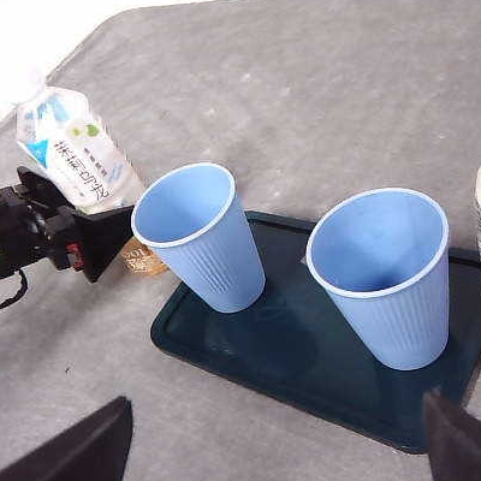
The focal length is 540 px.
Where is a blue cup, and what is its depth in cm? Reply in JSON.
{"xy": [378, 250], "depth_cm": 36.7}
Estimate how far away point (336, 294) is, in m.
0.305
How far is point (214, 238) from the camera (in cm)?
38.4
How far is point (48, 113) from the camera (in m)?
0.420
